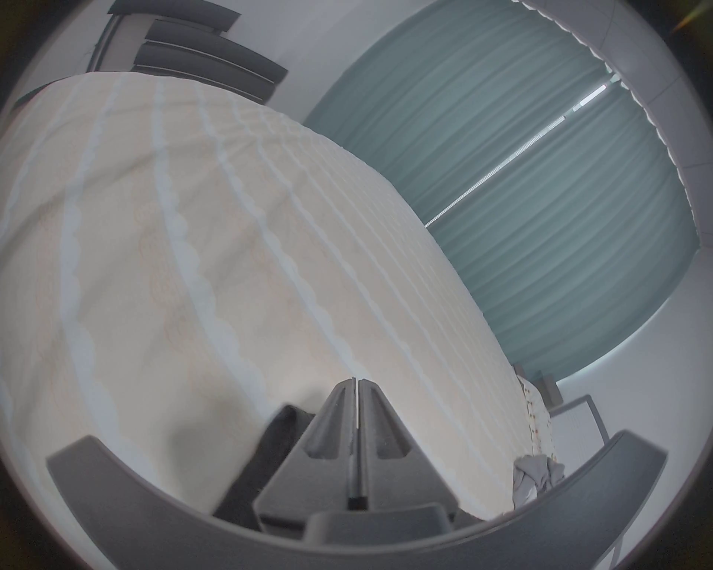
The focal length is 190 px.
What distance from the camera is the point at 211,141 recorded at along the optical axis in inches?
6.46

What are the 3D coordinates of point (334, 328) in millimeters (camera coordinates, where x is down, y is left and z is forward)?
(37, 18, 162)

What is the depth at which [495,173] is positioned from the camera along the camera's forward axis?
39.69 inches

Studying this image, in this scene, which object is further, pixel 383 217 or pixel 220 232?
pixel 383 217

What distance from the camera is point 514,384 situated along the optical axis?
761 mm

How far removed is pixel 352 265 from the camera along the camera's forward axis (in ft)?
0.779

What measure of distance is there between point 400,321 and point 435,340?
0.099 meters

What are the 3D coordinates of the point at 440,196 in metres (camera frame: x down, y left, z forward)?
(-0.641, -0.612, 1.236)

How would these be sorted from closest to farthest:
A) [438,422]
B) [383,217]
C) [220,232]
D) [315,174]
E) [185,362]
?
1. [185,362]
2. [220,232]
3. [438,422]
4. [315,174]
5. [383,217]

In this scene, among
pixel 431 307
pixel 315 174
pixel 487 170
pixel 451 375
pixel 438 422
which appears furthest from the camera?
pixel 487 170

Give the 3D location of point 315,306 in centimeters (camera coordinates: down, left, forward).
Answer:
(1.8, 3.4, 16.1)

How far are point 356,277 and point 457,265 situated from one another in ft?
4.287

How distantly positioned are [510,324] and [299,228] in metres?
1.617

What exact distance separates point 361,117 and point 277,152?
163.9cm

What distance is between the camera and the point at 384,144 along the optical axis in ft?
4.344

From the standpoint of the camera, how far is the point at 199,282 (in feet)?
0.329

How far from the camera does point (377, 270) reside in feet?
0.913

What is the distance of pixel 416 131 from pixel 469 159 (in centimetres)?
44.9

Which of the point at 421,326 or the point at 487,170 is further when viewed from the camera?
the point at 487,170

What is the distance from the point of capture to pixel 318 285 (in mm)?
176

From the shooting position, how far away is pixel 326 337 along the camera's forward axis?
15.2cm

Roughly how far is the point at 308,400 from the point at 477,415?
13.43 inches

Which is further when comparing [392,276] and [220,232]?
[392,276]
